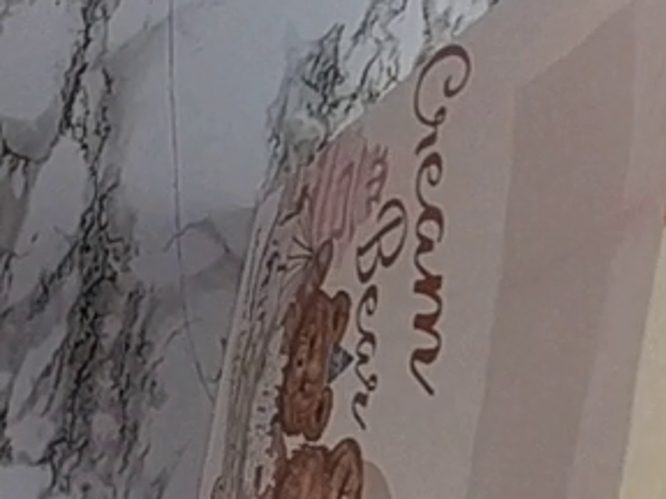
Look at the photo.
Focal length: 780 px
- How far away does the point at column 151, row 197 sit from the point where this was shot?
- 13.4 inches
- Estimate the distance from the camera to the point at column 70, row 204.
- 12.9 inches
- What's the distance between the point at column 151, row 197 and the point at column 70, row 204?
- 1.4 inches
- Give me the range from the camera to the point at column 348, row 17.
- 15.2 inches
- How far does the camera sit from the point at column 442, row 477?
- 4.9 inches
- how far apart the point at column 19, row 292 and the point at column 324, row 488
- 7.6 inches
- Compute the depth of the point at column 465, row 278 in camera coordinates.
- 5.4 inches
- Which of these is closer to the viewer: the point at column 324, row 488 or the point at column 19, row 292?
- the point at column 324, row 488
